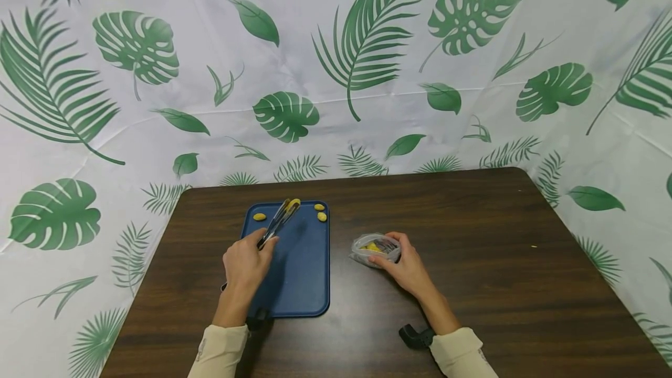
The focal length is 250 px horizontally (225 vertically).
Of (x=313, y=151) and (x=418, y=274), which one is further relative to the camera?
(x=313, y=151)

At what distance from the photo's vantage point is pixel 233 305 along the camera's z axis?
40.1 centimetres

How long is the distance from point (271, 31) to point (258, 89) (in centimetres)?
12.3

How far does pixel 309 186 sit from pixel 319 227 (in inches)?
6.77

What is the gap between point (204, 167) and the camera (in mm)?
703

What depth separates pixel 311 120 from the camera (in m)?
0.593

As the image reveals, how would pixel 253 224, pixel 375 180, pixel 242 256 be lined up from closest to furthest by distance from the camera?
pixel 242 256
pixel 253 224
pixel 375 180

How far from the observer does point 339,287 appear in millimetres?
544

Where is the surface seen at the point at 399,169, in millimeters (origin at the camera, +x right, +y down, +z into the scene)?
(195, -67, 737)

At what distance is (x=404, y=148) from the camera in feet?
2.214

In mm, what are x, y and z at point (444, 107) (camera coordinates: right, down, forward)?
(258, -210, 577)

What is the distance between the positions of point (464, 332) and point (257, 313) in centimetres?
36.3

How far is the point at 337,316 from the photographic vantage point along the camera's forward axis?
1.671 ft

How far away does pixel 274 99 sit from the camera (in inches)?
21.50

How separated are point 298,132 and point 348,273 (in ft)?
1.275

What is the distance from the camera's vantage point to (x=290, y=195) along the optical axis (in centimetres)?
73.5

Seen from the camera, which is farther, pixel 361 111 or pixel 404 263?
pixel 361 111

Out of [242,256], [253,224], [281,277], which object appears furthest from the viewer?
[253,224]

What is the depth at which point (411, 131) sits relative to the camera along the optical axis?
626mm

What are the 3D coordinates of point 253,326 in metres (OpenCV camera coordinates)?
(-0.140, 0.269, 0.443)

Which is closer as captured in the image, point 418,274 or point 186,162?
point 418,274

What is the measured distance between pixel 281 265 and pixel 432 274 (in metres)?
0.343

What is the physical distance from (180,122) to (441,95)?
0.600 meters
